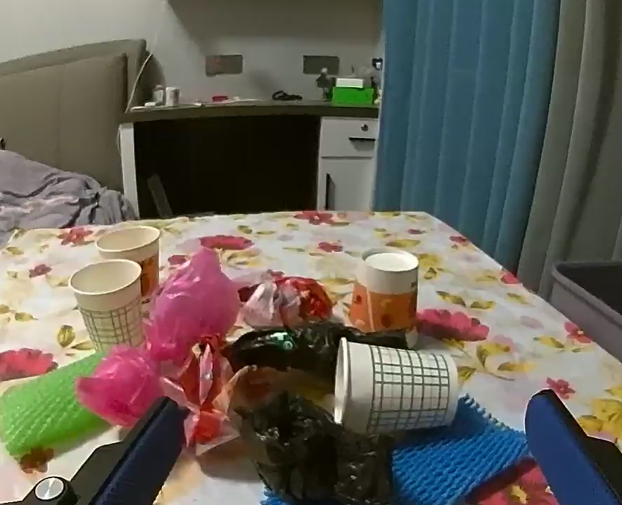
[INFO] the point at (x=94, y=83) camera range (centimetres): 152.8
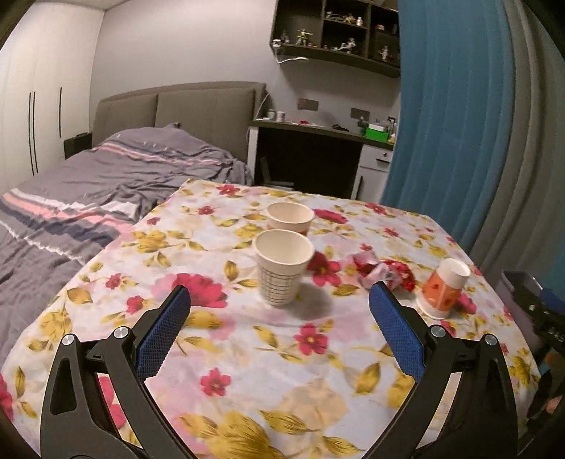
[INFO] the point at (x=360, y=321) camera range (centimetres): 25.1
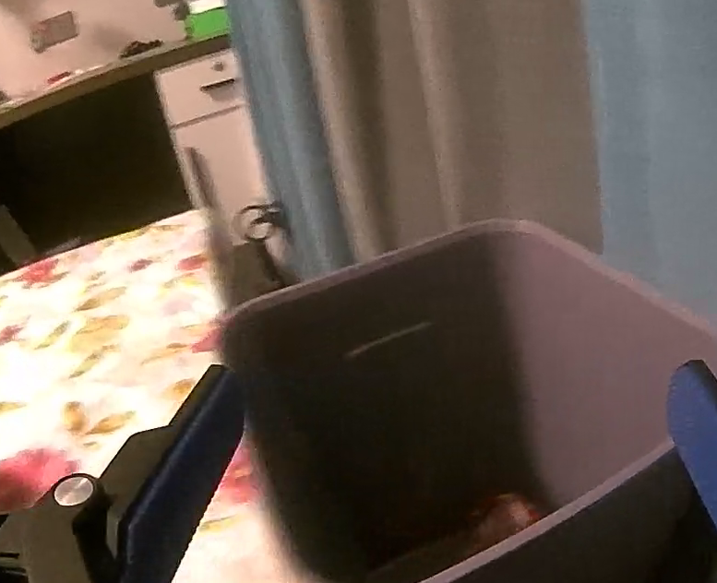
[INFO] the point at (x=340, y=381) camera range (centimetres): 40.2
